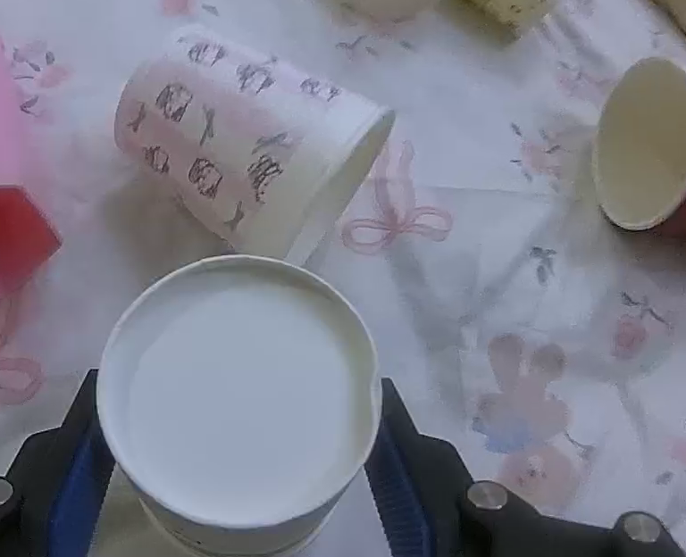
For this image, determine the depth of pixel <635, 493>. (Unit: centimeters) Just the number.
20.7
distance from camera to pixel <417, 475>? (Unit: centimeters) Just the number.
8.8
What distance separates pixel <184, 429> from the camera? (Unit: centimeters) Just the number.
8.7
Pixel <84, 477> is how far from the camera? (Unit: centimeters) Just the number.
8.3
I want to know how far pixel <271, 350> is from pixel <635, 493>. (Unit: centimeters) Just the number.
20.0
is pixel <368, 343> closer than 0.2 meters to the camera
Yes
